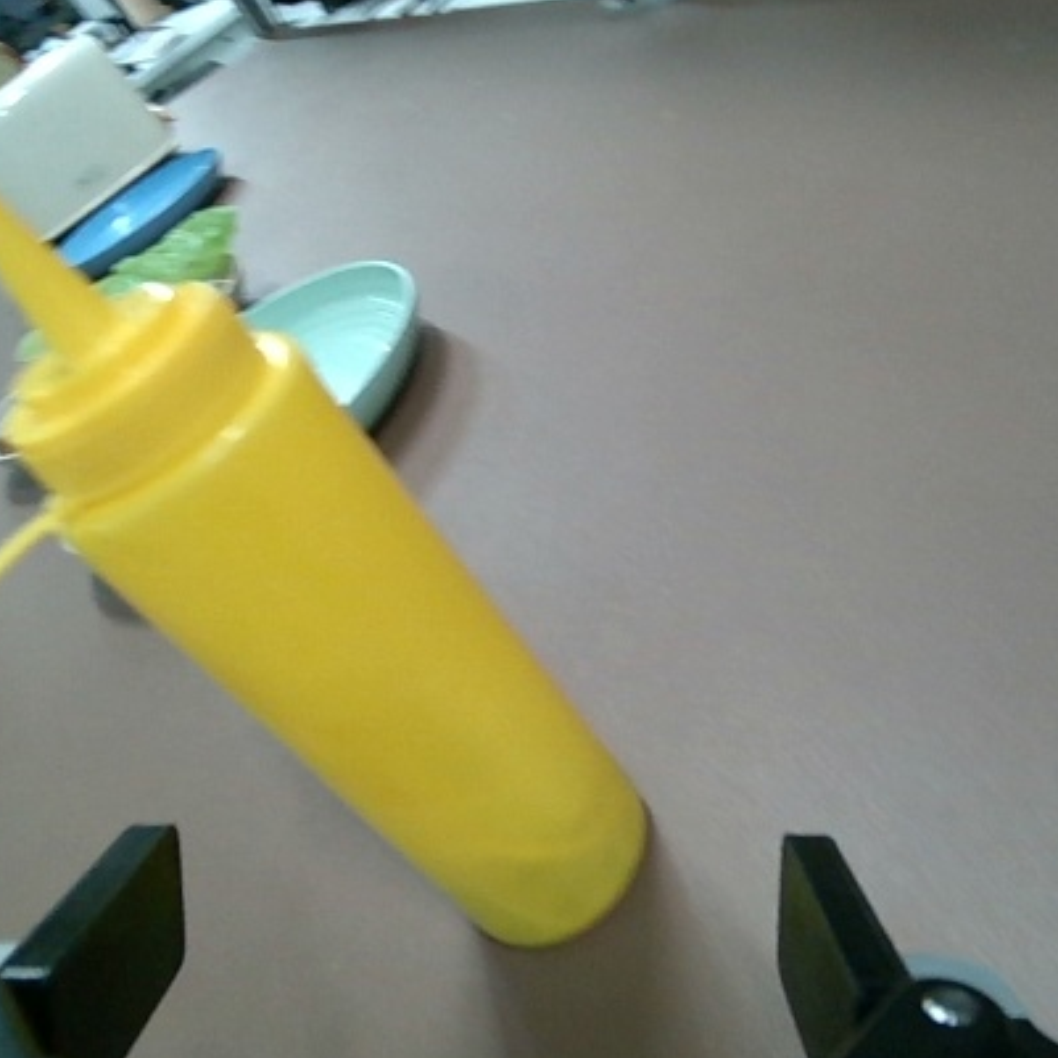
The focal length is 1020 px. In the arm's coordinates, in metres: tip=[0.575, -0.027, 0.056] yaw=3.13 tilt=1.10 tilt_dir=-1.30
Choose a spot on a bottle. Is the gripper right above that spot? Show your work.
Bottle: at (325, 613)
Going straight down, the gripper lands at: (652, 1008)
Error right in the picture ≈ -0.005 m
Error up in the picture ≈ 0.020 m
Picture right, in the arm's axes = (cos(yaw), sin(yaw)) = (cos(3.13), sin(3.13)) = (-1.000, 0.012)
Picture up, in the arm's axes = (-sin(yaw), cos(yaw)) = (-0.012, -1.000)
Move = error right · picture right + error up · picture up = -0.005 · (-1.000, 0.012) + 0.020 · (-0.012, -1.000) = (0.005, -0.020) m
New position = tip + move = (0.575, -0.027) + (0.005, -0.020) = (0.580, -0.047) m
Distance to move = √(0.005² + (-0.020)²) = 0.021 m
Lined up (within 0.02 m)? 0.021 ≥ 0.02, so no
